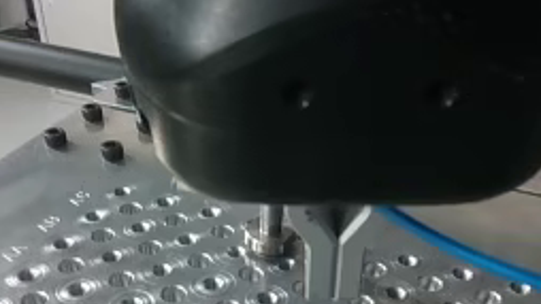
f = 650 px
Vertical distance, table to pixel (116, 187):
0 mm
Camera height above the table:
144 mm
